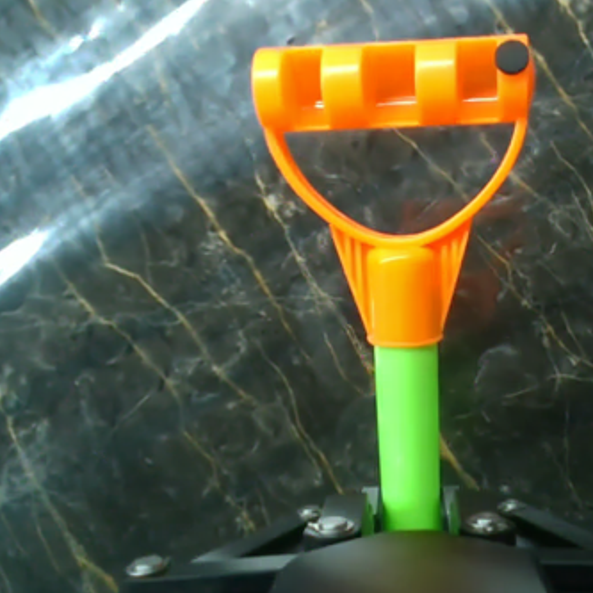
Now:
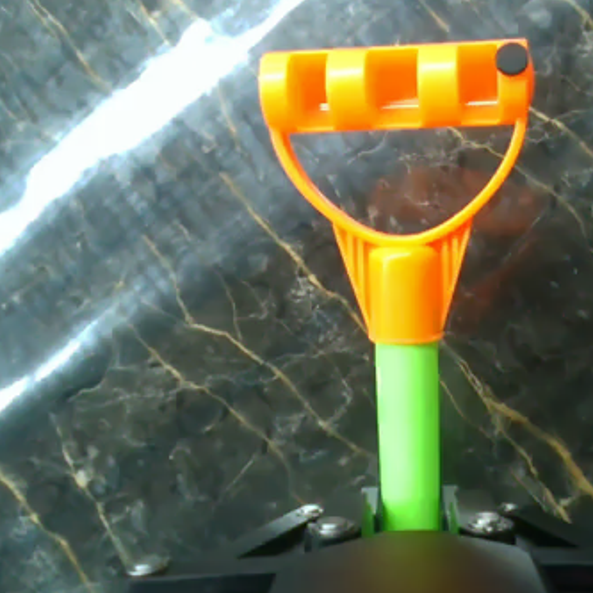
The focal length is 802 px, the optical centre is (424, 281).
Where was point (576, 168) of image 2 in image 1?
[473, 159]
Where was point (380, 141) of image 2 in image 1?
hidden
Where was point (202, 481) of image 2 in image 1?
[102, 408]
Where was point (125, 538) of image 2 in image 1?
[29, 451]
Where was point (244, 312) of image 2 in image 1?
[156, 258]
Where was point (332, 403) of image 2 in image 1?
[227, 351]
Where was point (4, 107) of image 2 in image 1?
out of view
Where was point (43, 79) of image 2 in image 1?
out of view
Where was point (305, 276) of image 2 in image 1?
[215, 231]
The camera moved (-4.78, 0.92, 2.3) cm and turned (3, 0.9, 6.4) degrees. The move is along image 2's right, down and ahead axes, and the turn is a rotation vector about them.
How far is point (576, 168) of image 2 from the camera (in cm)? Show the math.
Same point in image 1: (473, 159)
Lens distortion: small
With the camera's turn undone = (473, 159) rotated by (-3, -0.9, -6.4) degrees = (449, 198)
Disparity in x = 449 − 576 = -127 px
Pixels from centre = 449 − 424 = 25 px
Depth = (focal length × move right − pixels from centre × move ahead) ÷ disparity = (802 × (-4.78) − 25 × 2.3) ÷ (-127) = (-3833.56 − 57.5) ÷ (-127) = -3891.06 ÷ (-127) = 30.6 cm
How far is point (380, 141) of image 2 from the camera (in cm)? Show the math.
Same point in image 1: hidden, so can't triangulate
Depth ≈ 32.0 cm
